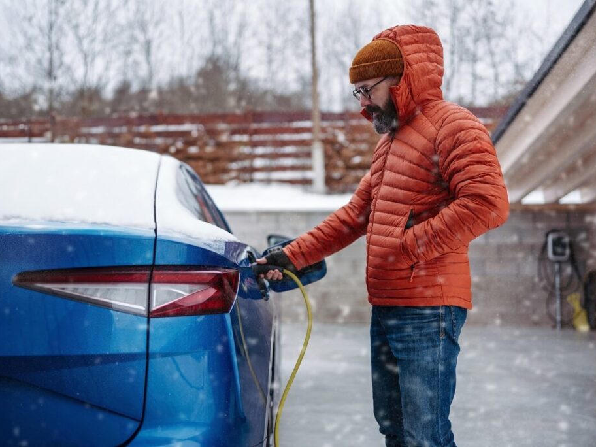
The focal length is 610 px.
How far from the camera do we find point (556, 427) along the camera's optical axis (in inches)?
142

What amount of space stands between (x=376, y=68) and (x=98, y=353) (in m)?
1.20

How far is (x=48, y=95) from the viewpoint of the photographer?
16411 mm

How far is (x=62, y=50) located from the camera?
1525 cm

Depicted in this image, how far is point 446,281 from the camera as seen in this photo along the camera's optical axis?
1.88m

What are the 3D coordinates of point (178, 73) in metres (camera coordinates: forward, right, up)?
(19.97, -3.90, 4.91)

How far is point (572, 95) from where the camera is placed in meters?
4.89

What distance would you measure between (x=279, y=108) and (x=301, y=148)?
22.5ft

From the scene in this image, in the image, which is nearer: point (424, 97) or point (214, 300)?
point (214, 300)

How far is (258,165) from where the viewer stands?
527 inches

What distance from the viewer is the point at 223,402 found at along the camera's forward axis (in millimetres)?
1420

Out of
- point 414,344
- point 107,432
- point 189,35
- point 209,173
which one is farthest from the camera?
point 189,35

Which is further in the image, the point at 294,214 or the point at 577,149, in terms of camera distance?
the point at 294,214

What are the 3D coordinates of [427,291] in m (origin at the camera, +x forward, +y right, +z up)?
(1.87, 0.40, -0.21)

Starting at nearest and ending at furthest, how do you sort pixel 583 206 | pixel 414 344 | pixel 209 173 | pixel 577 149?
1. pixel 414 344
2. pixel 577 149
3. pixel 583 206
4. pixel 209 173

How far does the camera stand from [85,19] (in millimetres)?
15365

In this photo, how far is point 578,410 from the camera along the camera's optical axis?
3965 millimetres

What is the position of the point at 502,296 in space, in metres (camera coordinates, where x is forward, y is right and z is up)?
(7.73, 2.60, -0.92)

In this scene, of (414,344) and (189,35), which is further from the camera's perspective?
(189,35)

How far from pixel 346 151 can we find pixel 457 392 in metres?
8.70

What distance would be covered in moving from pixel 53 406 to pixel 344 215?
1.28 meters

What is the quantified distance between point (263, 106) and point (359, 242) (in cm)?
1279

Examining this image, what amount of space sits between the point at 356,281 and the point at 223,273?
21.5 feet
